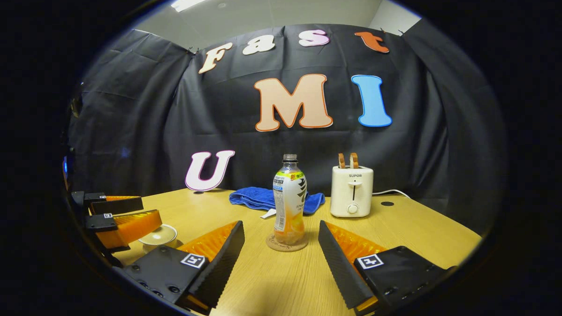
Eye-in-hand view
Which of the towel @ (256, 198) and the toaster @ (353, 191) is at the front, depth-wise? The toaster
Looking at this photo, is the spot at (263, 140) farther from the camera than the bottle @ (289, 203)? Yes
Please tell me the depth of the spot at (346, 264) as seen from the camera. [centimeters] About 6.4 cm
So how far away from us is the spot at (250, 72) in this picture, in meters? About 0.797 m
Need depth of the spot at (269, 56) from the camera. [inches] About 29.7 in
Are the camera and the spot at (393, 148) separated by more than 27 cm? Yes
